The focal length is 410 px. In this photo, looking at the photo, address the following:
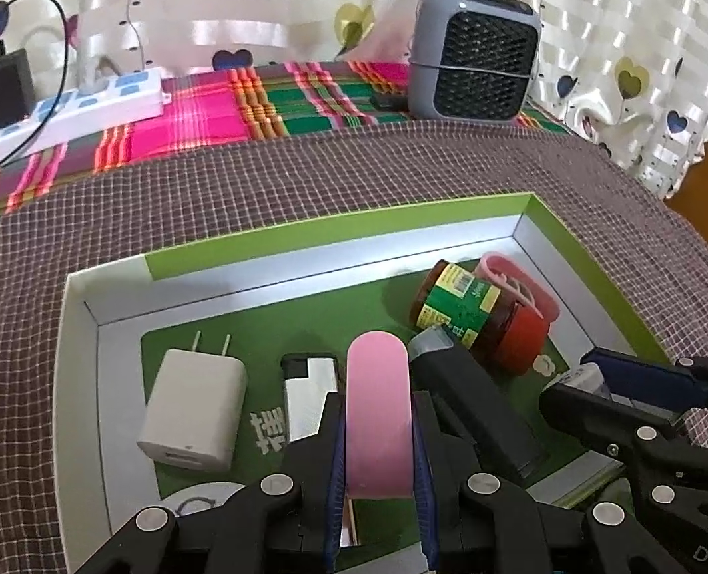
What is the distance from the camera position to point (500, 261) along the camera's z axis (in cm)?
19.7

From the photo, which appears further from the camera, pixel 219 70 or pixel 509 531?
pixel 219 70

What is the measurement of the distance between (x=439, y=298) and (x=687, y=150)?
861 millimetres

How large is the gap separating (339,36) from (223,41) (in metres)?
0.134

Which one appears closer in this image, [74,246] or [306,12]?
[74,246]

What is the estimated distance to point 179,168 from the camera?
254mm

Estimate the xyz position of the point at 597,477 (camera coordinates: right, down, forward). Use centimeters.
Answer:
(9.9, 7.8, 13.3)

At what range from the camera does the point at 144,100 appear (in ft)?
0.981

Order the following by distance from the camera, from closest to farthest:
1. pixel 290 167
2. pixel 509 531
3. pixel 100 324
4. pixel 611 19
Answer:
pixel 509 531, pixel 100 324, pixel 290 167, pixel 611 19

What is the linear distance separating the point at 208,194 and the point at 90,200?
0.266ft

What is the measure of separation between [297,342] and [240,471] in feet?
0.200

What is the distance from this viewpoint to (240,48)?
390 mm

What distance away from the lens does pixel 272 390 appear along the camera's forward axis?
157 millimetres

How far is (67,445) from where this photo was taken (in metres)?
0.103

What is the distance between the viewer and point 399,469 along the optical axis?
0.099 meters

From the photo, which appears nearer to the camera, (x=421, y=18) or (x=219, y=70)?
(x=421, y=18)

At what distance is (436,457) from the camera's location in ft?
0.284

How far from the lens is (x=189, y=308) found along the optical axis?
17.8 centimetres

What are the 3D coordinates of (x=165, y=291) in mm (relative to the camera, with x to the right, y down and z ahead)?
(-84, 2, 170)

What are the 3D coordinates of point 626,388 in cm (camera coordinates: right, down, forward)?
(11.3, 4.2, 13.9)

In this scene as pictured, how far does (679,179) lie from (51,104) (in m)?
1.104

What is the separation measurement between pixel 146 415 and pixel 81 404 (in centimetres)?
3.2

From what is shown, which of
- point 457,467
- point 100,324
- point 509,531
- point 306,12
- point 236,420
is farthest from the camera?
point 306,12
